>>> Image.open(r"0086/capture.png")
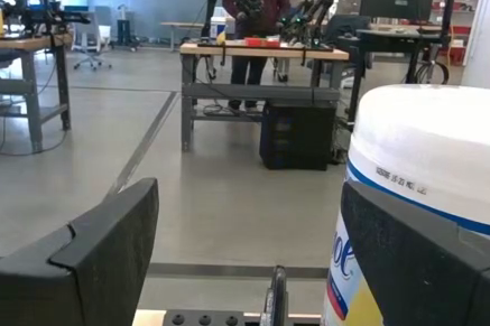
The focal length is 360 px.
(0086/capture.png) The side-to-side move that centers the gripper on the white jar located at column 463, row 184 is 3.0 inches to the right.
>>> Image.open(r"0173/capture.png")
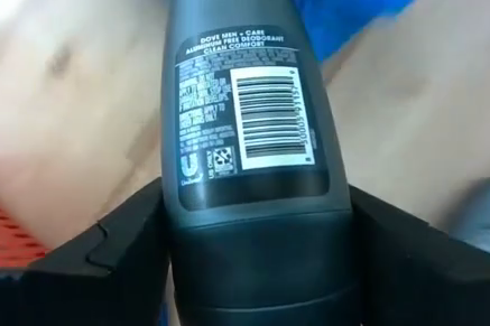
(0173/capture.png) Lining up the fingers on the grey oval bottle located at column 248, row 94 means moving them 0.1 inches to the left and 1.4 inches up.
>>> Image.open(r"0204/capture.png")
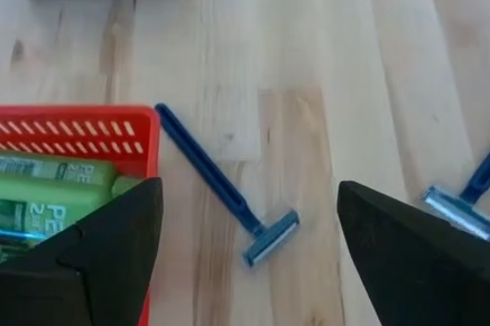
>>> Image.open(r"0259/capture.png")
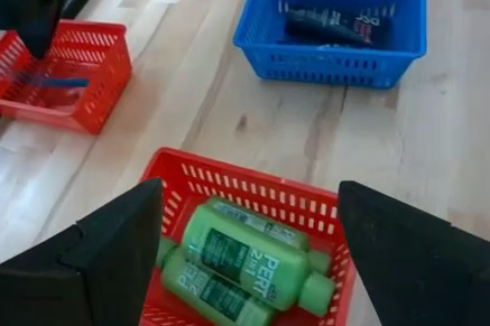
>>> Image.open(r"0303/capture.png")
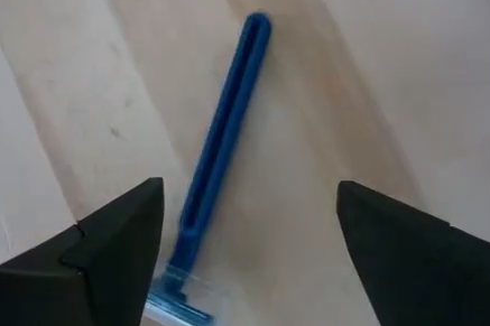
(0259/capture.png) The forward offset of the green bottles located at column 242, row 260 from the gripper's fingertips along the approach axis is 3.2 inches.
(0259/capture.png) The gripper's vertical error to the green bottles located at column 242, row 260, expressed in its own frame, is 3.6 inches down.
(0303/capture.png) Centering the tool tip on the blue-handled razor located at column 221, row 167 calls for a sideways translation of 0.4 inches to the left.
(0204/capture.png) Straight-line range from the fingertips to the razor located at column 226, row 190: 4.1 inches.
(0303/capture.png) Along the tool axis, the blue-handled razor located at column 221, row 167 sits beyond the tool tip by 0.7 inches.
